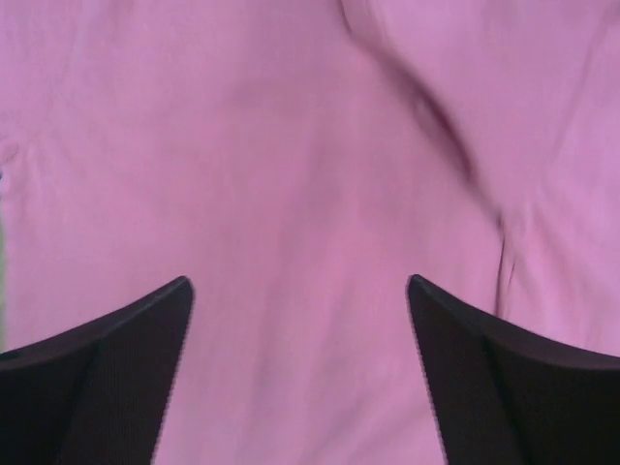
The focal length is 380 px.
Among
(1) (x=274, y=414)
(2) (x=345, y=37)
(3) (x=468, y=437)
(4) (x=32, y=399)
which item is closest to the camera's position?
(4) (x=32, y=399)

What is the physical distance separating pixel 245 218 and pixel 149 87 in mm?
95

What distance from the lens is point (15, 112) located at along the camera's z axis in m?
0.219

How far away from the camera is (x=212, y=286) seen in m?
0.238

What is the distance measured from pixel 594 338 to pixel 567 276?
4.5 cm

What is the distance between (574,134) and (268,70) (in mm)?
187

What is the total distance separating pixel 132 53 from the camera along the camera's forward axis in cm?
21.9

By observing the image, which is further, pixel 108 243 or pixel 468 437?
pixel 108 243

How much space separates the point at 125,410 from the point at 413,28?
0.232 meters

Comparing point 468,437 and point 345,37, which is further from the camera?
point 345,37

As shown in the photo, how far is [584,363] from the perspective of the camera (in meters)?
0.064

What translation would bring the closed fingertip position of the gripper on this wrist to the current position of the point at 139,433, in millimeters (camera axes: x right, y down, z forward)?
(-42, 36, -45)

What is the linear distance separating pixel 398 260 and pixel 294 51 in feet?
0.460

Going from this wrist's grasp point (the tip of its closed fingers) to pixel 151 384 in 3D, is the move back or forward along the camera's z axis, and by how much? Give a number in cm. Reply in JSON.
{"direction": "back", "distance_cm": 3.6}

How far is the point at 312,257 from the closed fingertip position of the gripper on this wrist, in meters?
0.088

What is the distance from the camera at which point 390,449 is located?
0.252 m

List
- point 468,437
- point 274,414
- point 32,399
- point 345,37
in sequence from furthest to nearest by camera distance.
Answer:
point 274,414 > point 345,37 > point 468,437 > point 32,399

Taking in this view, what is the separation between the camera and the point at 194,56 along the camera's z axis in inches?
8.70

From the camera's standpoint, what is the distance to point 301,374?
245 mm

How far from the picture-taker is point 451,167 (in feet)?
0.761

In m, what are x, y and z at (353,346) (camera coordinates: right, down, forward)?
(0.026, 0.072, 0.244)

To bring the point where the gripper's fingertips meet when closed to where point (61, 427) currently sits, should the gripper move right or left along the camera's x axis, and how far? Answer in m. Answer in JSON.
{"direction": "left", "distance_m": 0.043}

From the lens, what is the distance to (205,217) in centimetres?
23.3

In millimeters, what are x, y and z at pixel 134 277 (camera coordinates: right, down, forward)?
(-111, 27, 236)

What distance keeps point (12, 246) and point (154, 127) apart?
117mm

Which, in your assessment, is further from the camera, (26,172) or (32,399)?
(26,172)

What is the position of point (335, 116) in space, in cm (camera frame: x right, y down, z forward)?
(1.4, -7.1, 22.8)
